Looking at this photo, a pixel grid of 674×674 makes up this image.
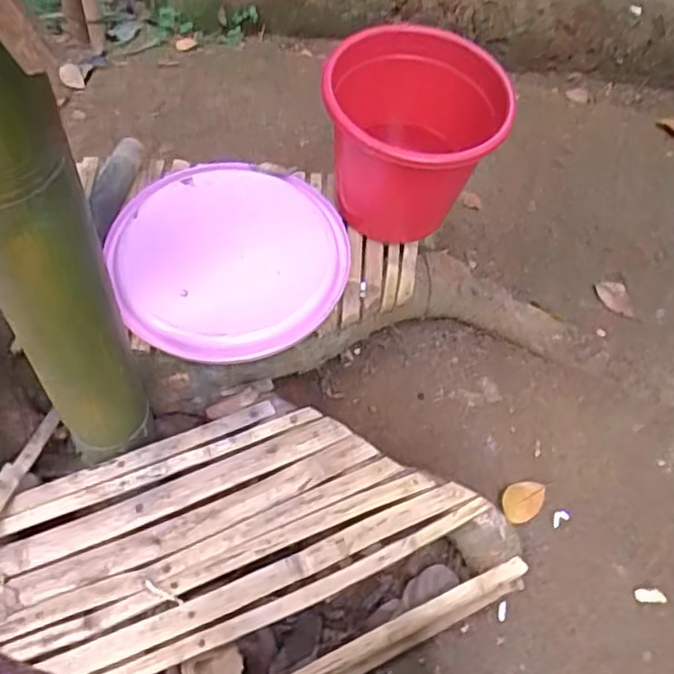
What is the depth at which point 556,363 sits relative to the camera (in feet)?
4.305

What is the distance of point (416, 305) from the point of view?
117.6cm

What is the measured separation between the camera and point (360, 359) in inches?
49.92

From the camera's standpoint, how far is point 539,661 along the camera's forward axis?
108.6 centimetres

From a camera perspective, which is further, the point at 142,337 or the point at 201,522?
the point at 142,337

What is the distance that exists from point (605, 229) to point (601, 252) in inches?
3.11

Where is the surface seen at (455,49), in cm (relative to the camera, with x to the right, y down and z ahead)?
(18.9, -46.0, 107.0)

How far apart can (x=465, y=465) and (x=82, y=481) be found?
650 millimetres

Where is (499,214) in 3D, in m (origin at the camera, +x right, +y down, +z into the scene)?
(0.379, -0.287, 1.562)

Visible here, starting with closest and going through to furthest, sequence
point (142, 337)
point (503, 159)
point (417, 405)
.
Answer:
point (142, 337)
point (417, 405)
point (503, 159)

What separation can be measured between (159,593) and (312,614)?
29.5 centimetres

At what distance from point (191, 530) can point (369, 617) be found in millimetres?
342

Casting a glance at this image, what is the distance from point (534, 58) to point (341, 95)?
132.5 centimetres

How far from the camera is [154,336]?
1.012 m

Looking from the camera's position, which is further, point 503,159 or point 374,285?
point 503,159

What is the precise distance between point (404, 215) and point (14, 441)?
0.692m

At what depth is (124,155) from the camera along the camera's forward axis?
1.160 meters

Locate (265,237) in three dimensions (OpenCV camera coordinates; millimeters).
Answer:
(-120, -167, 1123)

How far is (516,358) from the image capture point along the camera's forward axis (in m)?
1.319

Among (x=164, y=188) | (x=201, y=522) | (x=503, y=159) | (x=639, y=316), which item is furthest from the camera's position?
(x=503, y=159)

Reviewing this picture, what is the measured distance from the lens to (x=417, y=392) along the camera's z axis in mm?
1285

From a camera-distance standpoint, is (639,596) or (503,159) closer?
(639,596)

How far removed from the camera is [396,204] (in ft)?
3.465
